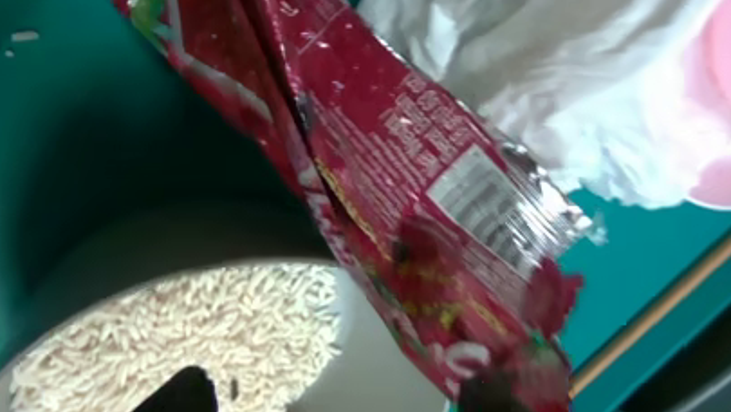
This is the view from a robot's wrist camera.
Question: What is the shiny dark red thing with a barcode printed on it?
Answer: A crumpled plastic packet

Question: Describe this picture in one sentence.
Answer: A crumpled dark red plastic packet is above a pale bowl of white rice-like grains on a teal surface, with crumpled white material and a thin wooden stick nearby.

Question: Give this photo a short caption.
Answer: Red packet over a bowl of white grains

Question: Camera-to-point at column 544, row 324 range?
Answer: 122 millimetres

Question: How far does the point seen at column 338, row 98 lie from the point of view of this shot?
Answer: 117 millimetres

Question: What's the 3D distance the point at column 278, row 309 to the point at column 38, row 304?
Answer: 67 millimetres

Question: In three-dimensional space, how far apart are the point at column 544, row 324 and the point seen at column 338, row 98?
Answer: 62 millimetres

